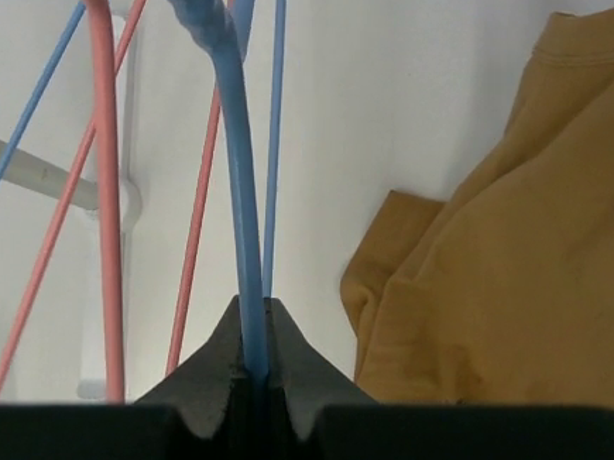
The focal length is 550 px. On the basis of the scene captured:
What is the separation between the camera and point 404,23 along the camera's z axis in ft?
1.696

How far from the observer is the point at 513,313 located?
41.3 centimetres

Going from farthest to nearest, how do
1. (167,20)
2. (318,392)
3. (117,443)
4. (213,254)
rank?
(167,20), (213,254), (318,392), (117,443)

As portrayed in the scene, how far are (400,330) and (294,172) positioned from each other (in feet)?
0.552

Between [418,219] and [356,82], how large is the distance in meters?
0.140

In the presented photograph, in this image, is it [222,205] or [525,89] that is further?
[222,205]

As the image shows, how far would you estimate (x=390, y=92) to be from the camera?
1.673 ft

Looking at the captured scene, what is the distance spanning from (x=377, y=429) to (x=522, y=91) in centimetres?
34.5

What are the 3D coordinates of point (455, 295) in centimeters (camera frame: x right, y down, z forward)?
(11.5, 5.1, 44.1)

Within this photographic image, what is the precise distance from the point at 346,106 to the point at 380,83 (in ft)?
0.121

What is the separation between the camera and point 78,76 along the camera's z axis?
0.540m

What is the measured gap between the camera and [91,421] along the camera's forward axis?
3.2cm

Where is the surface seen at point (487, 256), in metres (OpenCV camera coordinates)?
(0.127, 0.019, 0.401)

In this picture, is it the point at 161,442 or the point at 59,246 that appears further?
the point at 59,246

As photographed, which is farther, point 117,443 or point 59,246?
point 59,246

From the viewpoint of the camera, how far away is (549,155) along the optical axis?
310 millimetres

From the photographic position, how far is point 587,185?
0.304 metres

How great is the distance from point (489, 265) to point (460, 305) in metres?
0.052

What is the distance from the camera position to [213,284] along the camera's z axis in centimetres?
50.1

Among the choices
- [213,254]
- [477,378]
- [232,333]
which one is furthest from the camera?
[213,254]

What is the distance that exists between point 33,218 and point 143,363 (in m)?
0.183

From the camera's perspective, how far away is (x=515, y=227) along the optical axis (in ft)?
1.199

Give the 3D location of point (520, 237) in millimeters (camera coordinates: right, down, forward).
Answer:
(137, 5, 369)
